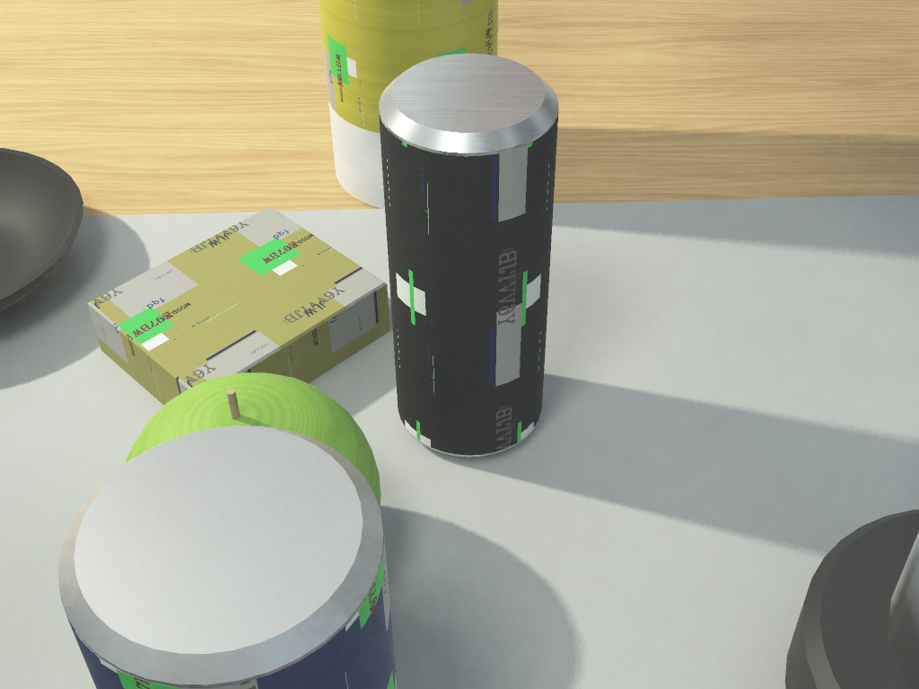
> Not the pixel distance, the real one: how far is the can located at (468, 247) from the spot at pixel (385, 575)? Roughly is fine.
approx. 13 centimetres
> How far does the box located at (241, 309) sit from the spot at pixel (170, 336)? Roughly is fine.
approx. 3 centimetres
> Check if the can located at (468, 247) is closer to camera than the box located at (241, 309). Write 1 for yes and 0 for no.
1
